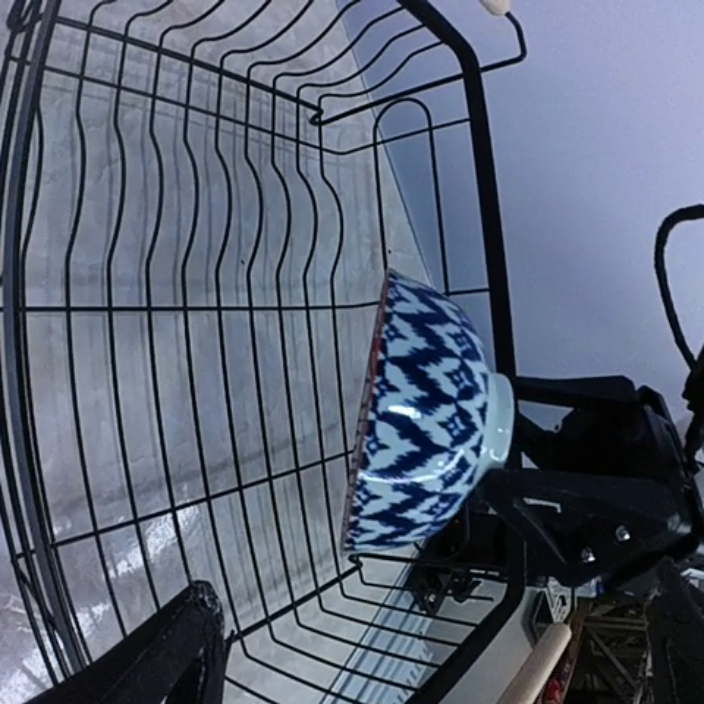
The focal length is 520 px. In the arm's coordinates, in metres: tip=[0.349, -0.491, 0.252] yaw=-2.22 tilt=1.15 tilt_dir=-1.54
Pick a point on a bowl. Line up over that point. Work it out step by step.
Bowl: pixel (426, 418)
Where the gripper would land: (40, 492)
Error right in the picture ~ 0.051 m
Error up in the picture ~ 0.040 m
Picture right, in the arm's axes = (cos(yaw), sin(yaw)) = (cos(-2.22), sin(-2.22)) = (-0.605, -0.797)
Picture up, in the arm's axes = (-sin(yaw), cos(yaw)) = (0.797, -0.605)
Move = error right * picture right + error up * picture up = 0.051 * (-0.605, -0.797) + 0.040 * (0.797, -0.605) = (0.001, -0.065) m
Target = tip + move = (0.349, -0.491) + (0.001, -0.065) = (0.350, -0.556) m
Distance to move = sqrt(0.001**2 + (-0.065)**2) = 0.065 m
Lined up to begin with (within 0.02 m)? 0.065 >= 0.02, so no
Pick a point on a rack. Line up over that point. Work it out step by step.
Rack: pixel (176, 294)
Where the gripper would land: (40, 492)
Error right in the picture ~ 0.085 m
Error up in the picture ~ 0.122 m
Picture right, in the arm's axes = (cos(yaw), sin(yaw)) = (cos(-2.22), sin(-2.22)) = (-0.605, -0.797)
Picture up, in the arm's axes = (-sin(yaw), cos(yaw)) = (0.797, -0.605)
Move = error right * picture right + error up * picture up = 0.085 * (-0.605, -0.797) + 0.122 * (0.797, -0.605) = (0.046, -0.142) m
Target = tip + move = (0.349, -0.491) + (0.046, -0.142) = (0.395, -0.633) m
Distance to move = sqrt(0.046**2 + (-0.142)**2) = 0.149 m
Lined up to begin with (within 0.02 m)? 0.149 >= 0.02, so no
